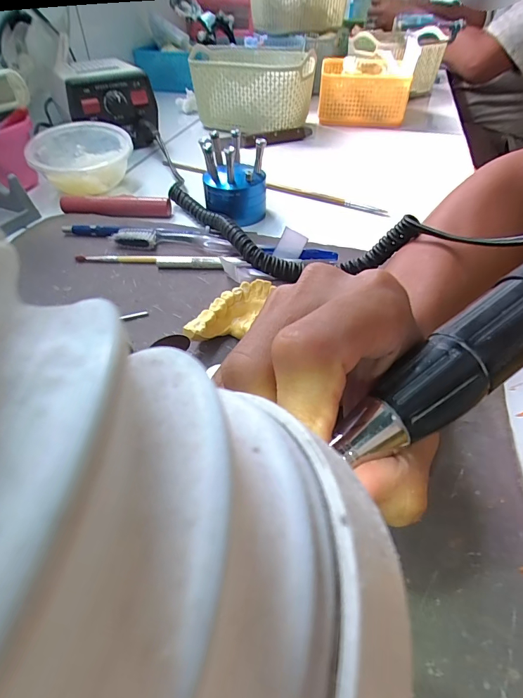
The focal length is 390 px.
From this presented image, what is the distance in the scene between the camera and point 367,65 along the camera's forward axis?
539mm

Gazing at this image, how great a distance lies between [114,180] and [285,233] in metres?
0.239

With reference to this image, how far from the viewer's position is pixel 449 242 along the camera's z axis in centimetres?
23.6

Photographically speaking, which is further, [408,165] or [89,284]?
[408,165]

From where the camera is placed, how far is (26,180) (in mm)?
438

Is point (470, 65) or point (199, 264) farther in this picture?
point (470, 65)

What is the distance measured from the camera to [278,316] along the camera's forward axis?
0.412ft

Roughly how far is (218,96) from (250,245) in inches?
13.70

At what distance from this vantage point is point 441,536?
0.167 metres

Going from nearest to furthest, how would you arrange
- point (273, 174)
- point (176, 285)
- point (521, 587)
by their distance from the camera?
point (521, 587) → point (176, 285) → point (273, 174)

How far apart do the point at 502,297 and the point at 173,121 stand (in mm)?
686

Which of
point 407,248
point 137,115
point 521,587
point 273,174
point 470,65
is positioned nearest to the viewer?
point 521,587

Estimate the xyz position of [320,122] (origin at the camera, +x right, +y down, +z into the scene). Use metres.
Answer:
(0.090, -0.342, 0.589)

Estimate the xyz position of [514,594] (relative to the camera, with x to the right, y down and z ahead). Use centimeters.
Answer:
(9.9, 9.6, 15.2)

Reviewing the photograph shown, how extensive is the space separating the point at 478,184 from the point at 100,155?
0.346m

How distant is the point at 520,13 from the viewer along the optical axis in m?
0.822

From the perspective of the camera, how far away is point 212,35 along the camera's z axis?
61.3 centimetres

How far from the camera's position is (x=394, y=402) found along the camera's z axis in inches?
4.66

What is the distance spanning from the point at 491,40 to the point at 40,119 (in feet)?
3.023

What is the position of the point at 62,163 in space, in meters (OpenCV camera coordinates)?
(-0.194, -0.181, 0.380)

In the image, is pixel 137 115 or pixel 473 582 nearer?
pixel 473 582

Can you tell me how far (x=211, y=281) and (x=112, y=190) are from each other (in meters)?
0.217

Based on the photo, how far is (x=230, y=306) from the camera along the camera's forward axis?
0.821ft
